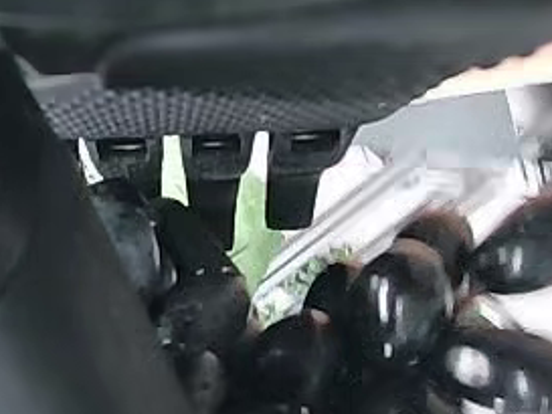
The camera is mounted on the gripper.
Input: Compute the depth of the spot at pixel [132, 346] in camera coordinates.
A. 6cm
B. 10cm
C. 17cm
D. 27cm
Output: A.
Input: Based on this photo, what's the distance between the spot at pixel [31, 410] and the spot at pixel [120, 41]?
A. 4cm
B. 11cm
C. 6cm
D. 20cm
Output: A.
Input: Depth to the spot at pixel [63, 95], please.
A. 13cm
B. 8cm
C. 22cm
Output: B.
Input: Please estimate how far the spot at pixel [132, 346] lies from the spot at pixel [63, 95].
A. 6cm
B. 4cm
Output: B.
